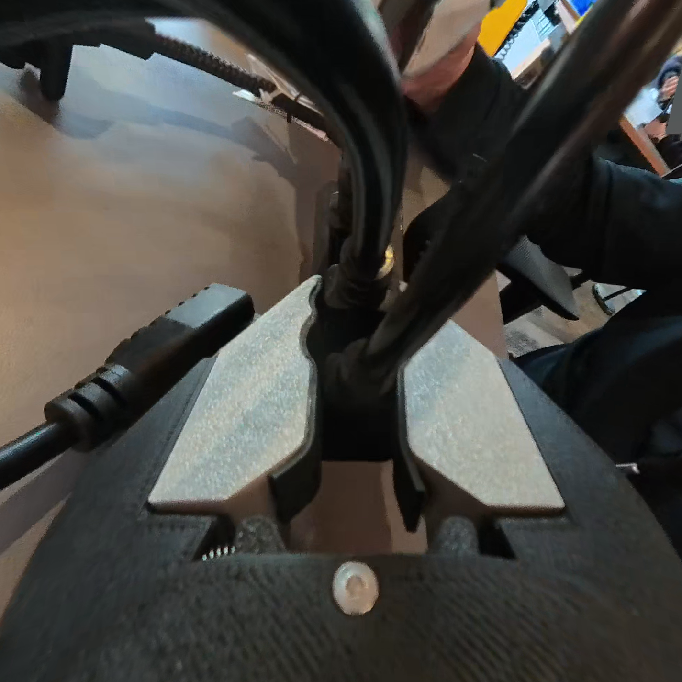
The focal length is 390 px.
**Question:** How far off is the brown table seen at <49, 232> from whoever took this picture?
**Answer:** Roughly 13.7 cm from the viewpoint.

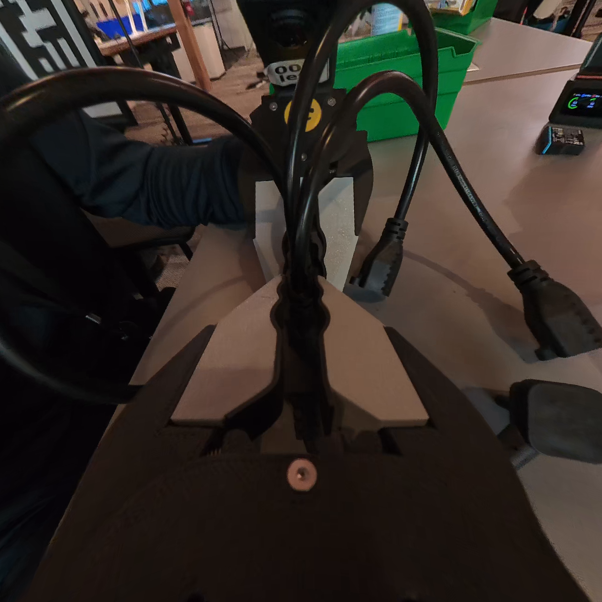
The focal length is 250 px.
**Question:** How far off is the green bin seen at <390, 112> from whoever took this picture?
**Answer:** Roughly 38.6 cm from the viewpoint.

